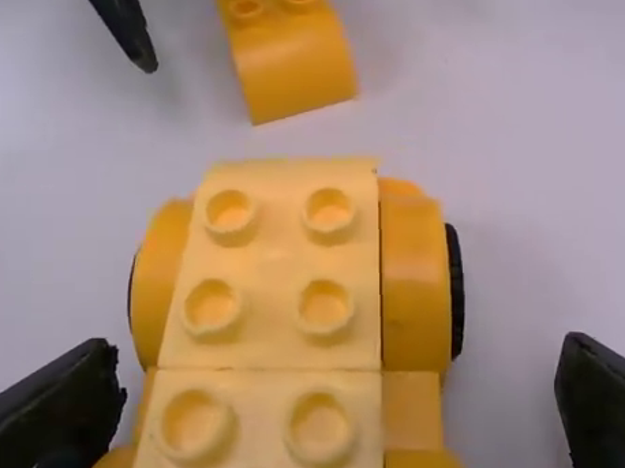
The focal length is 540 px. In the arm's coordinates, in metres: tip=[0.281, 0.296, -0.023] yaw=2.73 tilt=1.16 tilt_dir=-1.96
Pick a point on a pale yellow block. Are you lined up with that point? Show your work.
Pale yellow block: at (279, 285)
Where the gripper would land if lowered vertically: (337, 366)
Error right in the picture ≈ -0.007 m
Error up in the picture ≈ 0.003 m
Picture right, in the arm's axes = (cos(yaw), sin(yaw)) = (cos(2.73), sin(2.73)) = (-0.916, 0.400)
Picture up, in the arm's axes = (-sin(yaw), cos(yaw)) = (-0.400, -0.916)
Move = error right × picture right + error up × picture up = -0.007 × (-0.916, 0.400) + 0.003 × (-0.400, -0.916) = (0.005, -0.006) m
Target = tip + move = (0.281, 0.296) + (0.005, -0.006) = (0.286, 0.290) m
Length of the move = √(0.005² + (-0.006)²) = 0.008 m
Lined up (within 0.02 m)? 0.008 < 0.02, so yes
